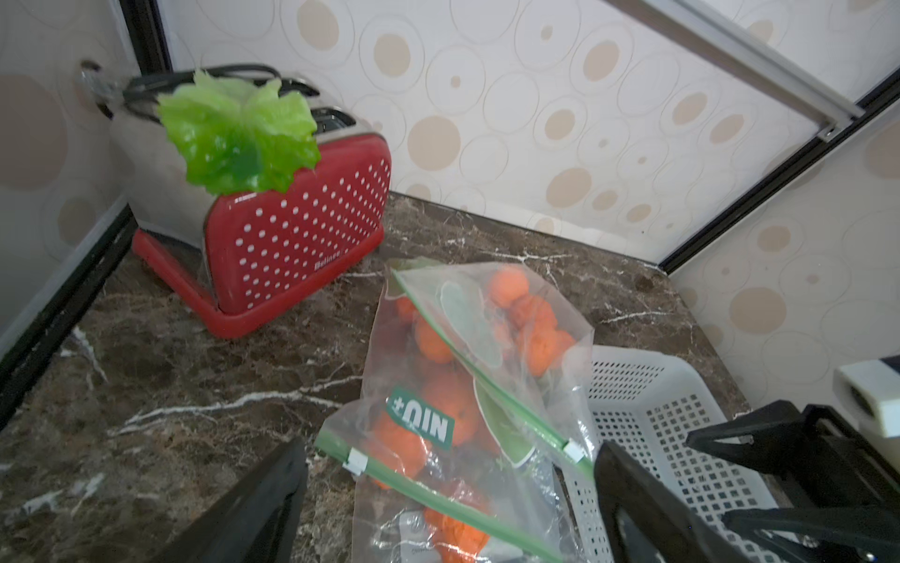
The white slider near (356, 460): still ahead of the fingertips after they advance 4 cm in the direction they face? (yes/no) yes
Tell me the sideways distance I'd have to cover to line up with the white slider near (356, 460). The side offset from the fingertips to the white slider near (356, 460) works out to 6.2 cm left.
